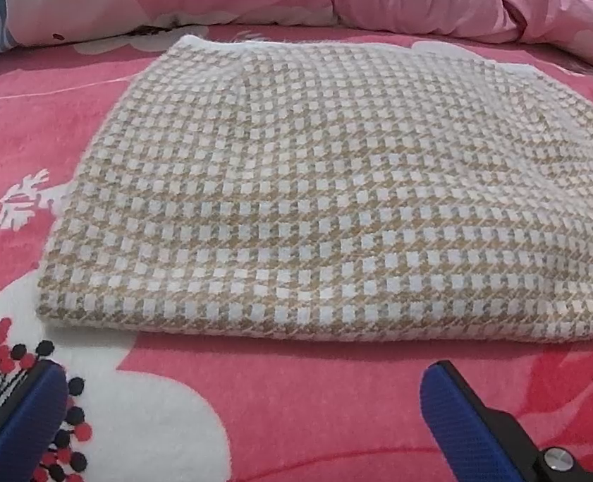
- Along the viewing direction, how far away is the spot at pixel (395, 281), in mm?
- 220 mm.
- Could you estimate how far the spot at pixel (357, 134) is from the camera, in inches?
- 10.7 in.
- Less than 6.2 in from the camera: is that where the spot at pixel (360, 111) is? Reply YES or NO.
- NO.
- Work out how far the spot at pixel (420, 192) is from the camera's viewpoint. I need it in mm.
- 246 mm.
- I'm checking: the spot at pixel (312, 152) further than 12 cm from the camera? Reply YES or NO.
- YES.
